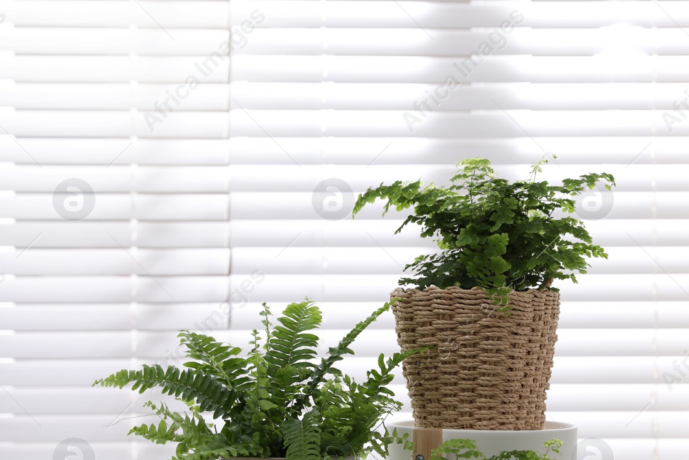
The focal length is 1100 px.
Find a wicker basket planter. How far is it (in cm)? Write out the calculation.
Location: (477, 355)
Opposite edges: (396, 333), (548, 378)
Size in the image = √((548 - 396)² + (378 - 333)²) = 159 px
True size ≈ 19.6 cm
Distance = focal length · true size / size in the image = 1100 · 19.6 / 159 = 135.6 cm
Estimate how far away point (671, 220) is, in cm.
177.9
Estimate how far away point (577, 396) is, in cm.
175.4
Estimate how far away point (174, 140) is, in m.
1.77
